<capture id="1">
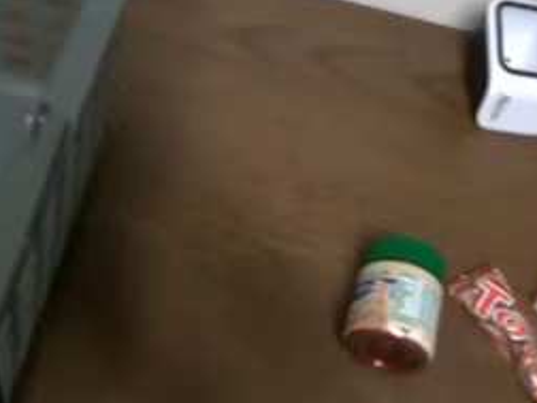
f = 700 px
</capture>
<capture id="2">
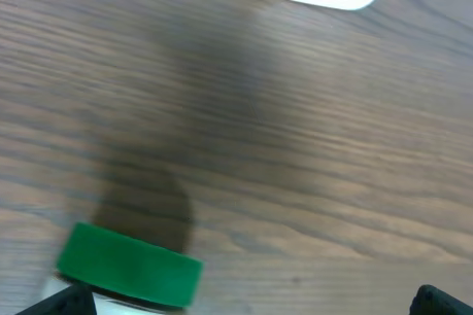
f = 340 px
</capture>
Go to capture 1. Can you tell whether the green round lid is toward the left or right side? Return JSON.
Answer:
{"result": "right"}
